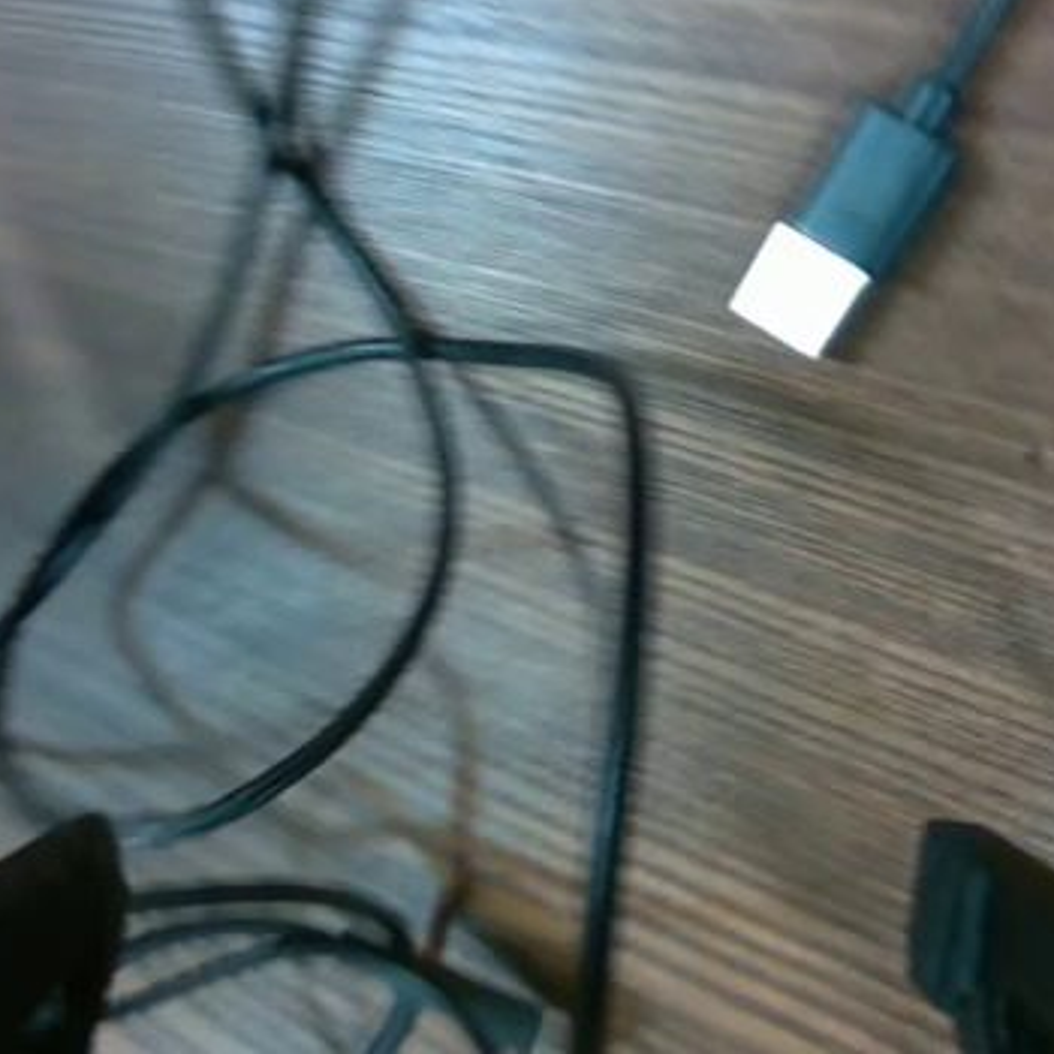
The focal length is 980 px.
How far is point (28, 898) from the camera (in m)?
0.076
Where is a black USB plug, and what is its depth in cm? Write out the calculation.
Pixel: (832, 245)
Opposite edges: (852, 121), (943, 190)
Apparent span = √((943 - 852)² + (190 - 121)²) = 114 px
True span ≈ 1.4 cm
Depth = focal length × true span / apparent span = 980 × 1.4 / 114 = 12.0 cm
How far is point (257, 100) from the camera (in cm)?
15.8
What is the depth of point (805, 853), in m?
0.145
